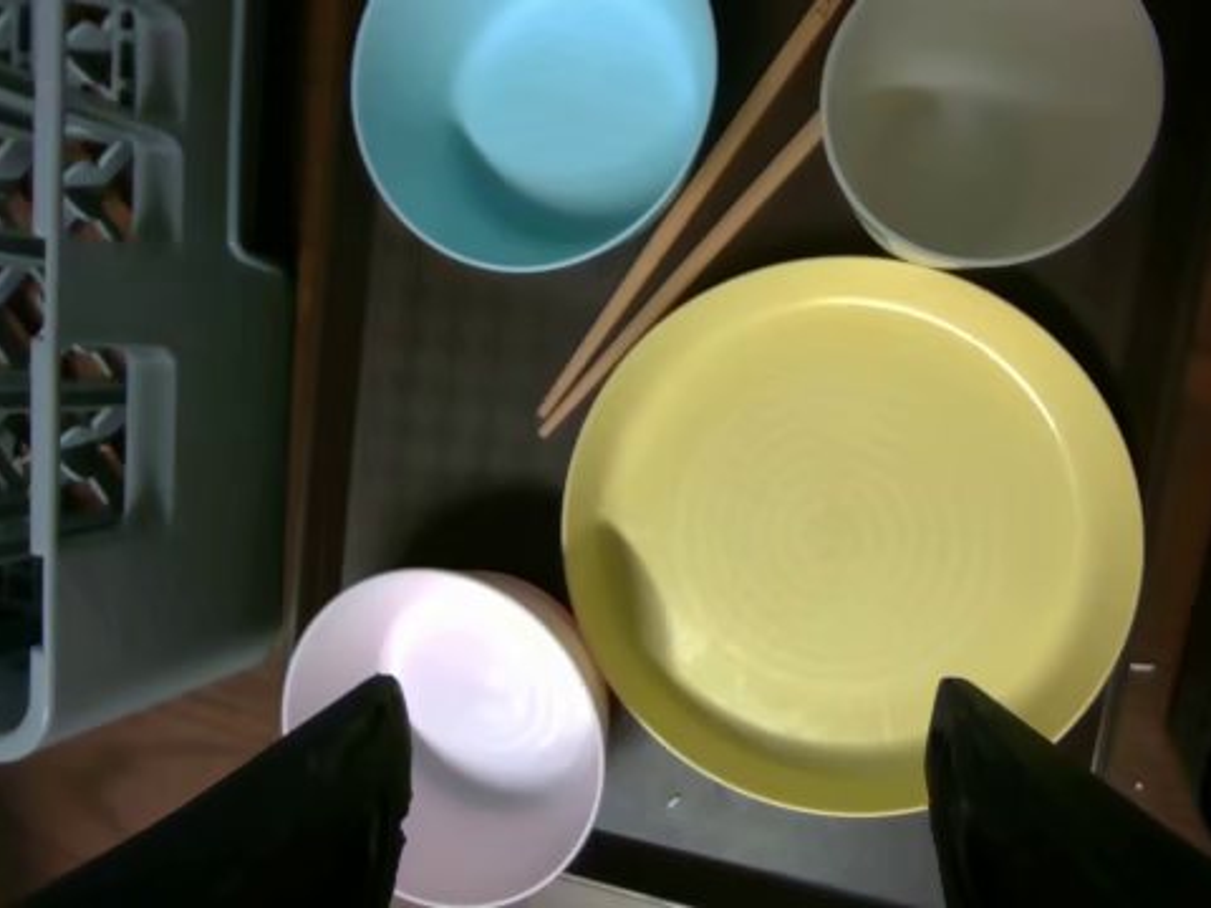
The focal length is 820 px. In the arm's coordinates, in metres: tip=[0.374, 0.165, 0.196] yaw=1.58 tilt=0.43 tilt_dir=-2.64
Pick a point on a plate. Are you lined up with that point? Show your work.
Plate: at (854, 508)
Going straight down, the gripper lands at: (782, 522)
Gap right in the picture: about 0.024 m
Gap up in the picture: about 0.006 m
Picture right, in the arm's axes = (cos(yaw), sin(yaw)) = (cos(1.58), sin(1.58)) = (-0.009, 1.000)
Picture up, in the arm's axes = (-sin(yaw), cos(yaw)) = (-1.000, -0.009)
Move = gap right * picture right + gap up * picture up = 0.024 * (-0.009, 1.000) + 0.006 * (-1.000, -0.009) = (-0.006, 0.024) m
New position = tip + move = (0.374, 0.165) + (-0.006, 0.024) = (0.368, 0.189) m
Length of the move = sqrt((-0.006)^2 + 0.024^2) = 0.025 m
Lined up (within 0.02 m)? 0.025 >= 0.02, so no
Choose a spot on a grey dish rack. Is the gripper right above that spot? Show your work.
Grey dish rack: at (74, 311)
Going straight down, the gripper lands at: (782, 522)
Gap right in the picture: about -0.203 m
Gap up in the picture: about 0.068 m
Picture right, in the arm's axes = (cos(yaw), sin(yaw)) = (cos(1.58), sin(1.58)) = (-0.009, 1.000)
Picture up, in the arm's axes = (-sin(yaw), cos(yaw)) = (-1.000, -0.009)
Move = gap right * picture right + gap up * picture up = -0.203 * (-0.009, 1.000) + 0.068 * (-1.000, -0.009) = (-0.066, -0.204) m
New position = tip + move = (0.374, 0.165) + (-0.066, -0.204) = (0.308, -0.039) m
Length of the move = sqrt((-0.066)^2 + (-0.204)^2) = 0.214 m
Lined up (within 0.02 m)? 0.214 >= 0.02, so no
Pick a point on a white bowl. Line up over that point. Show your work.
White bowl: at (473, 639)
Going straight down, the gripper lands at: (782, 522)
Gap right in the picture: about -0.118 m
Gap up in the picture: about -0.050 m
Picture right, in the arm's axes = (cos(yaw), sin(yaw)) = (cos(1.58), sin(1.58)) = (-0.009, 1.000)
Picture up, in the arm's axes = (-sin(yaw), cos(yaw)) = (-1.000, -0.009)
Move = gap right * picture right + gap up * picture up = -0.118 * (-0.009, 1.000) + (-0.050) * (-1.000, -0.009) = (0.051, -0.118) m
New position = tip + move = (0.374, 0.165) + (0.051, -0.118) = (0.425, 0.047) m
Length of the move = sqrt(0.051^2 + (-0.118)^2) = 0.129 m
Lined up before moving (within 0.02 m)? 0.129 >= 0.02, so no
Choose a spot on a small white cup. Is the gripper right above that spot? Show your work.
Small white cup: at (927, 99)
Going straight down, the gripper lands at: (782, 522)
Gap right in the picture: about 0.045 m
Gap up in the picture: about 0.140 m
Picture right, in the arm's axes = (cos(yaw), sin(yaw)) = (cos(1.58), sin(1.58)) = (-0.009, 1.000)
Picture up, in the arm's axes = (-sin(yaw), cos(yaw)) = (-1.000, -0.009)
Move = gap right * picture right + gap up * picture up = 0.045 * (-0.009, 1.000) + 0.140 * (-1.000, -0.009) = (-0.140, 0.044) m
New position = tip + move = (0.374, 0.165) + (-0.140, 0.044) = (0.234, 0.209) m
Length of the move = sqrt((-0.140)^2 + 0.044^2) = 0.147 m
Lined up (within 0.02 m)? 0.147 >= 0.02, so no
